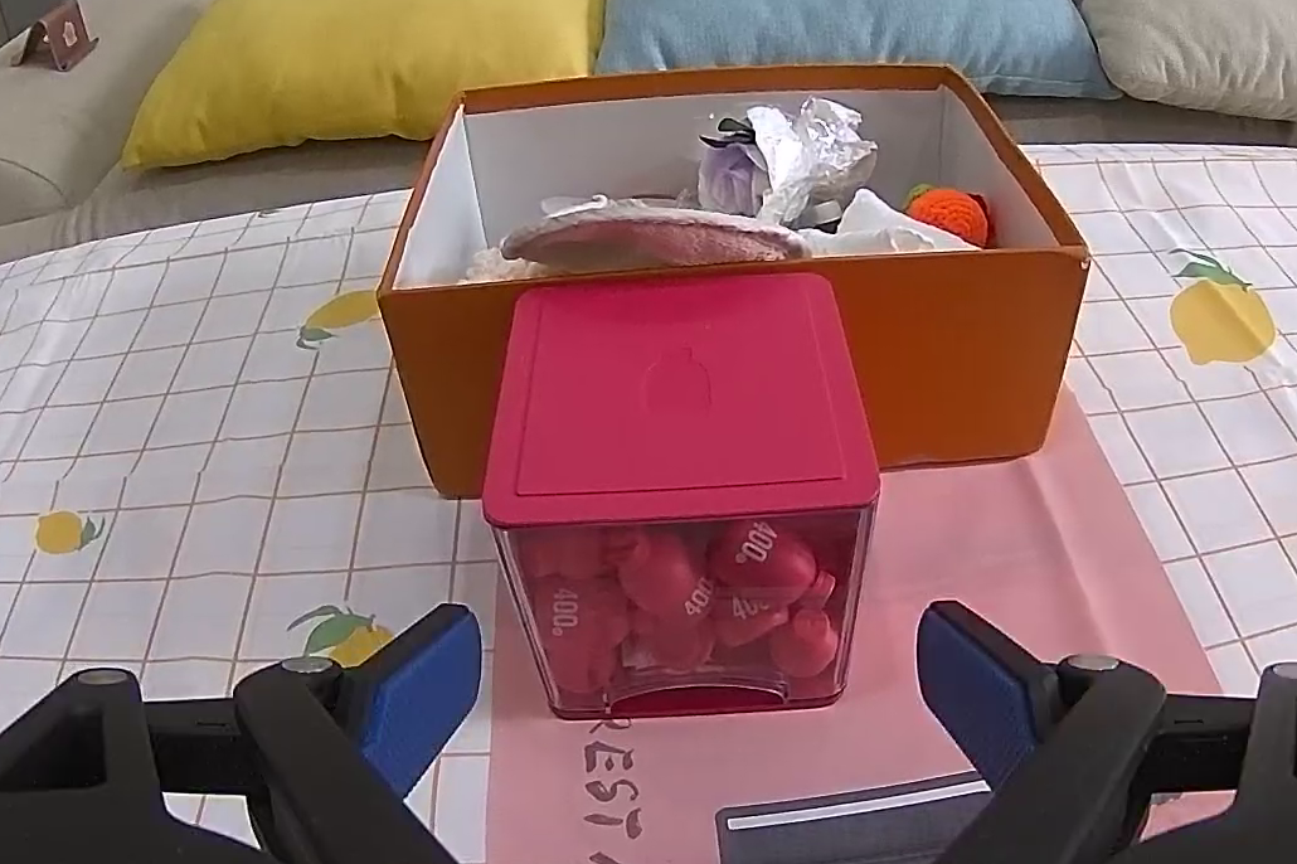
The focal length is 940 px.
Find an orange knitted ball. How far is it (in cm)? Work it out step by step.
Location: (947, 214)
Opposite edges: (915, 192), (992, 227)
Span in the image = sqrt((992 - 915)^2 + (227 - 192)^2) = 85 px
True span ≈ 4.2 cm
Depth = focal length * true span / span in the image = 940 * 4.2 / 85 = 46.4 cm
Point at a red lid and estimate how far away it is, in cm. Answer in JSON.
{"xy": [683, 394], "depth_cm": 30.0}
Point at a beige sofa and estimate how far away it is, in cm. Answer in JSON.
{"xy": [66, 124], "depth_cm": 76.4}
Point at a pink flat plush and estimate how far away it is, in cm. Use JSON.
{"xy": [651, 239], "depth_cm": 33.9}
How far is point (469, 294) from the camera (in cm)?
34.8
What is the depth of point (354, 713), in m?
0.096
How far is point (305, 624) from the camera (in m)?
0.372
